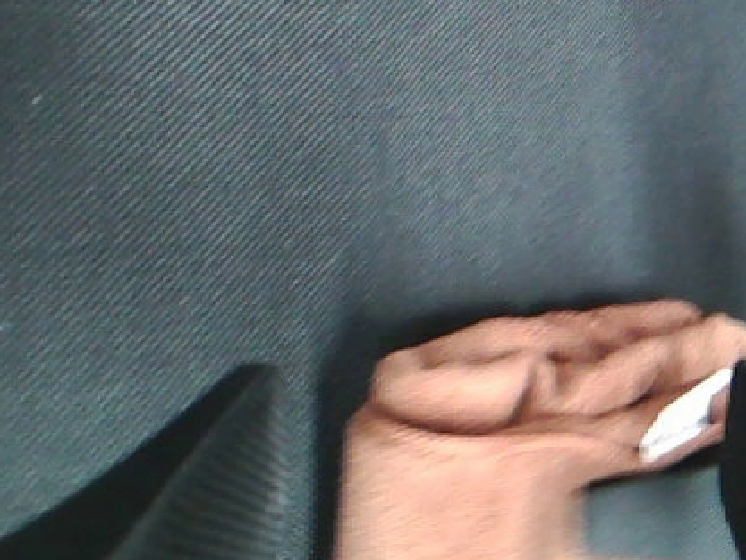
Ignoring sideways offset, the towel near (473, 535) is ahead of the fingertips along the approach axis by 72 mm.
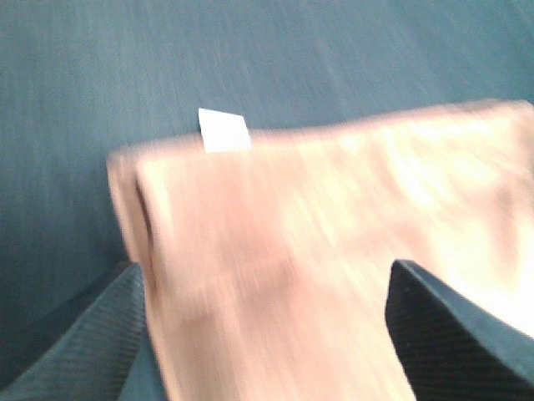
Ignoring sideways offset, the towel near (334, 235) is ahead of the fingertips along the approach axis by 95 mm.
